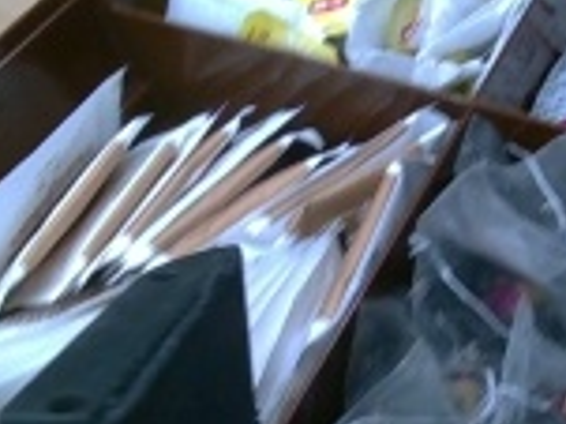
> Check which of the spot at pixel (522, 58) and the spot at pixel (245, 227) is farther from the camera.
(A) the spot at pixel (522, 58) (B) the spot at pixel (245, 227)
(A) the spot at pixel (522, 58)
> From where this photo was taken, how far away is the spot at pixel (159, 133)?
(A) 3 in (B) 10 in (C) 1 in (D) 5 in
(B) 10 in
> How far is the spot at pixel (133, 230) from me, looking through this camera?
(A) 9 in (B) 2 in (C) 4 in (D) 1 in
(A) 9 in
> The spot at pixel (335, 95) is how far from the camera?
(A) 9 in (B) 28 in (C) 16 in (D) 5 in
(A) 9 in
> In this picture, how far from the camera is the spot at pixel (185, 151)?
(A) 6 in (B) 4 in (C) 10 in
(C) 10 in
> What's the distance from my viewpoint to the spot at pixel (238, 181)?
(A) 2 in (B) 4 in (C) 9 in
(C) 9 in
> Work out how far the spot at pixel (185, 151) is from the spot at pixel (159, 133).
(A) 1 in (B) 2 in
(A) 1 in
